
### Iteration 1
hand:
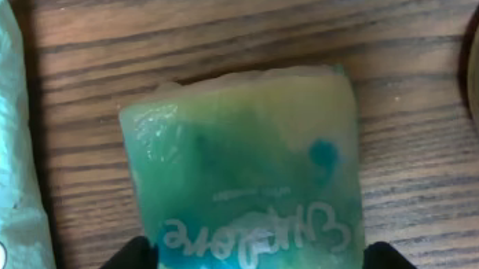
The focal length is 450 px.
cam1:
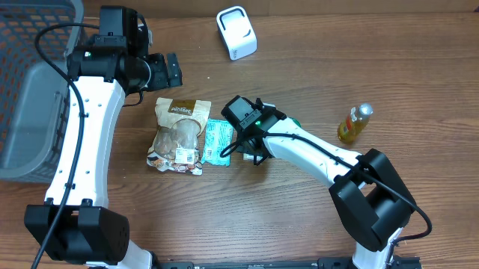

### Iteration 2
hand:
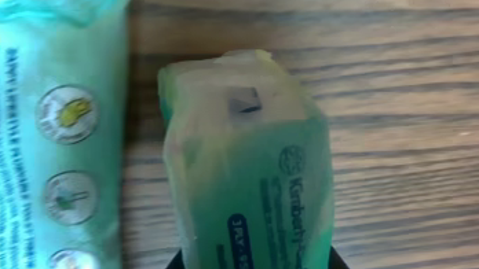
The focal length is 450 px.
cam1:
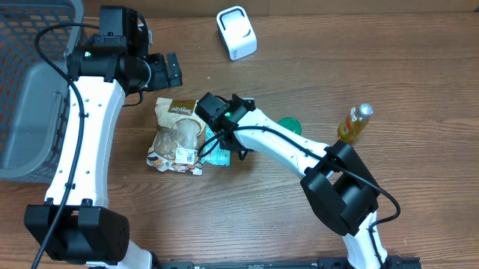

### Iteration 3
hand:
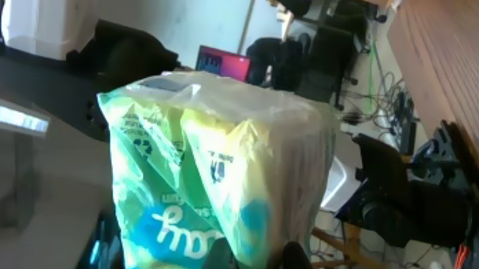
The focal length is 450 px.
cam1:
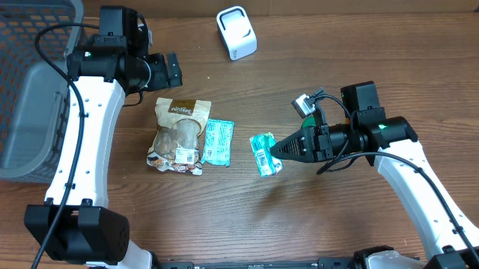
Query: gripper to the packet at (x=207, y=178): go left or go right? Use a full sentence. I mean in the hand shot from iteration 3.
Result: Relative to the end effector, the packet at (x=207, y=178) falls on the left.
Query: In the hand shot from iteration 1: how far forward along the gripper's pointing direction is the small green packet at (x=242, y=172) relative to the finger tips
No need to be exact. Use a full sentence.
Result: Along the gripper's pointing direction, the small green packet at (x=242, y=172) lies ahead of the fingertips by 0.01 meters.
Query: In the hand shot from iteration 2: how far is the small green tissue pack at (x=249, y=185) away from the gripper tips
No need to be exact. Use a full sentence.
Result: Measured from the fingertips, the small green tissue pack at (x=249, y=185) is 0.03 meters away.
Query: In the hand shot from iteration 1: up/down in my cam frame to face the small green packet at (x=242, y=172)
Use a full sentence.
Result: In my own camera frame, to point at the small green packet at (x=242, y=172) I have to go up.
